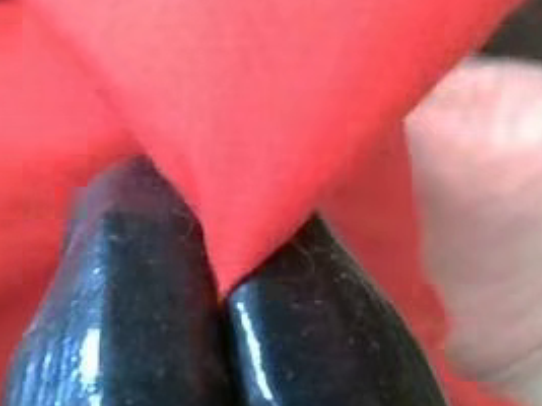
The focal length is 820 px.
Kindly provide the distance between the surface at 177,325 and the surface at 5,242. Use cm. Format: JSON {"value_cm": 6.0}
Give me the range from the camera to the surface at 293,1. Use cm. Format: JSON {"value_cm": 7.1}
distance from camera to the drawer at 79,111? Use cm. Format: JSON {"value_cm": null}
How far is it from the cloth at 315,5 over to the surface at 376,114? Use cm. Format: JSON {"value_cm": 1.1}
